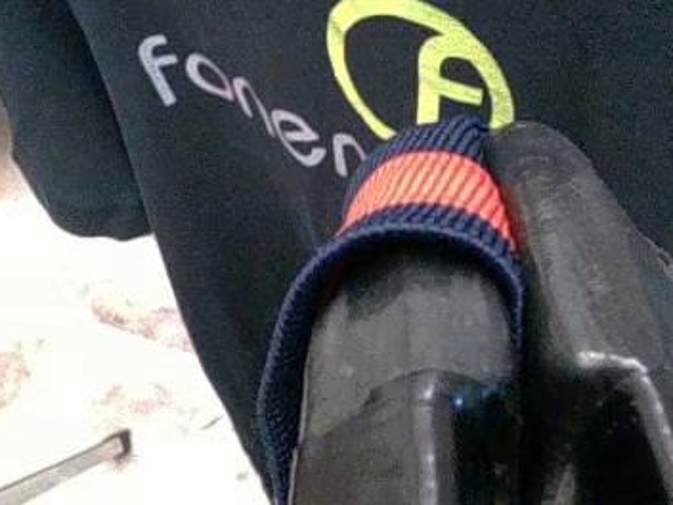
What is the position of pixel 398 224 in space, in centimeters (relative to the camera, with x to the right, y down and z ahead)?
(0.5, -0.2, 6.4)

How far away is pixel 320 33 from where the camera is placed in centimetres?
24.9

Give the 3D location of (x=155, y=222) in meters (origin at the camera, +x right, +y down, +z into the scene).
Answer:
(-0.101, -0.017, 0.437)

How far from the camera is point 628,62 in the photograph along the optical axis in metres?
0.171

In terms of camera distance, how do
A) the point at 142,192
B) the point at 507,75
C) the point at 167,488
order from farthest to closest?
the point at 167,488 > the point at 142,192 > the point at 507,75

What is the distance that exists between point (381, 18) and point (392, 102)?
31 millimetres

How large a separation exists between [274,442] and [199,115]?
31.9 cm

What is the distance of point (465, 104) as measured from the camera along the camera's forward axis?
0.224 metres

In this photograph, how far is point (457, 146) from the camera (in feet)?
0.253

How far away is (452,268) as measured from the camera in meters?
0.063

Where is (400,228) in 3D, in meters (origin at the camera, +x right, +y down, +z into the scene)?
(0.005, -0.002, 0.063)

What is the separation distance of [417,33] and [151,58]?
17.9 cm

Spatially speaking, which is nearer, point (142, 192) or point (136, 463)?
point (142, 192)

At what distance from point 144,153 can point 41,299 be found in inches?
29.37

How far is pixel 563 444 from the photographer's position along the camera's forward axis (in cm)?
6.0

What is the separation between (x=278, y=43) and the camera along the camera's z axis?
271mm

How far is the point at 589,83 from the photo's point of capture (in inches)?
7.19

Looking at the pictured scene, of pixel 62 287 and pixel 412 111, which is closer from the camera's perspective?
pixel 412 111

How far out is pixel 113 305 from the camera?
1055 millimetres

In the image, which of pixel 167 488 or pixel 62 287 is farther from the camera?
pixel 62 287

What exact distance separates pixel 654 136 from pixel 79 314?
97.8 centimetres

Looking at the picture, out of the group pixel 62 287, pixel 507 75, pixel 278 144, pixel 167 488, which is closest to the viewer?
pixel 507 75
